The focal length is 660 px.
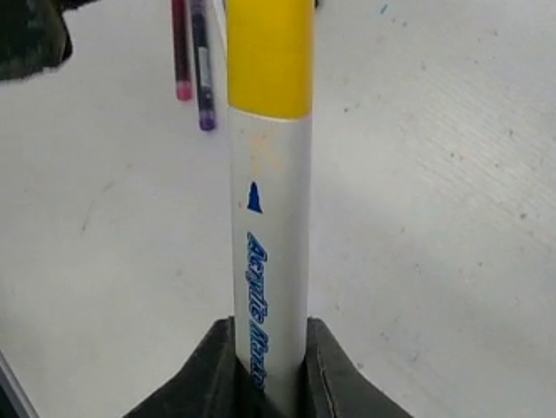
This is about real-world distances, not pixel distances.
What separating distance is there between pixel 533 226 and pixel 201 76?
23.3cm

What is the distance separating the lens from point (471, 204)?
332 millimetres

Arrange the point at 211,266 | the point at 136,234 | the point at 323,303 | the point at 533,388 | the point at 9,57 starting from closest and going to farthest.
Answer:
the point at 9,57
the point at 533,388
the point at 323,303
the point at 211,266
the point at 136,234

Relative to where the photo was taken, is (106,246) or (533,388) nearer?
(533,388)

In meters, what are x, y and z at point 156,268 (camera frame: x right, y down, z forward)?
(-0.079, 0.039, 0.426)

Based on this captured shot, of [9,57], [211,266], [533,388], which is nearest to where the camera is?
[9,57]

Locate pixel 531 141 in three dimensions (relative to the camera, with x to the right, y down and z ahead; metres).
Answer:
(0.125, -0.033, 0.324)

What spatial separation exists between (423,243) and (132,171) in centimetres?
21.6

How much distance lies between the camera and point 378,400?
0.095 metres

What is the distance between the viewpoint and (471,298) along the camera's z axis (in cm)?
32.0

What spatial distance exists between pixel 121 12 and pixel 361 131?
0.237 meters

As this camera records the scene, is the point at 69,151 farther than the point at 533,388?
Yes

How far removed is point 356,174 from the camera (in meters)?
0.369

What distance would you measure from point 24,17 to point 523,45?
31.8 centimetres

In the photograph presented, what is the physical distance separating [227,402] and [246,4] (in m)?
0.057

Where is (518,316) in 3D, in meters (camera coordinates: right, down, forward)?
(0.113, 0.051, 0.307)

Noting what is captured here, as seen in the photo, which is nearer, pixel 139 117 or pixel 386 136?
pixel 386 136

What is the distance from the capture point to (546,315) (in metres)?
0.301

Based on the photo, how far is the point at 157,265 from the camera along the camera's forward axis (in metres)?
0.426

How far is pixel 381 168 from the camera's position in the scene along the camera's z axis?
362mm

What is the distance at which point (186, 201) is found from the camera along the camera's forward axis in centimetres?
42.6

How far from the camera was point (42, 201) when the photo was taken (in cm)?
49.8
